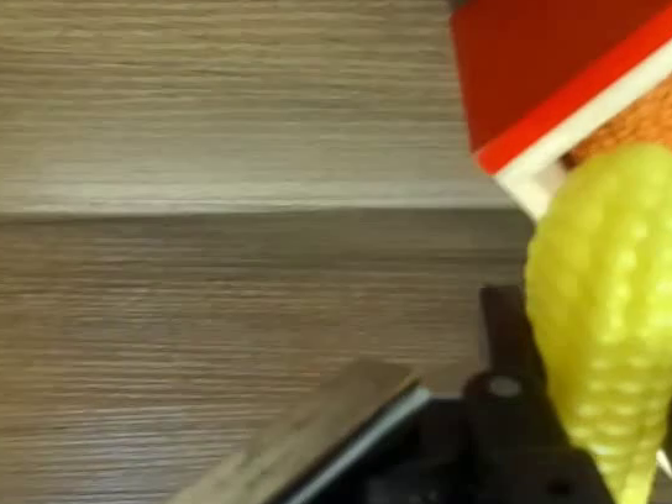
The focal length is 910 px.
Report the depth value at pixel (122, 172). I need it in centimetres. about 30.2 centimetres
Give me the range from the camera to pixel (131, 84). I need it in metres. about 0.283 metres
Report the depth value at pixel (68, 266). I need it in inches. about 12.8 inches
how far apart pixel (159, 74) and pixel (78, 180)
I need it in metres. about 0.049 metres
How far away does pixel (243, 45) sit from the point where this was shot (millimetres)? about 274 millimetres
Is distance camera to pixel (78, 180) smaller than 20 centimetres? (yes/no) no
